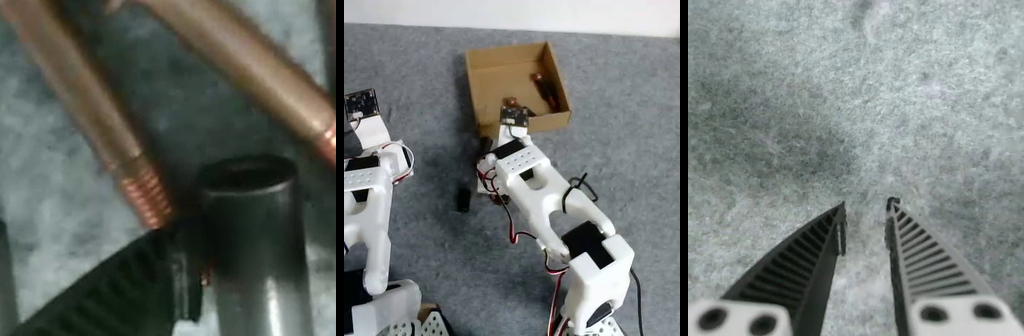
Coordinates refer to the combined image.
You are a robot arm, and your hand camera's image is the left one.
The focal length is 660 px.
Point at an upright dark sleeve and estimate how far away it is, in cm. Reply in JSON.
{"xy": [259, 262], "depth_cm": 10.9}
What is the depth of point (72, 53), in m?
0.112
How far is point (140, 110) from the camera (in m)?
0.121
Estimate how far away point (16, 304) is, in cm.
13.0
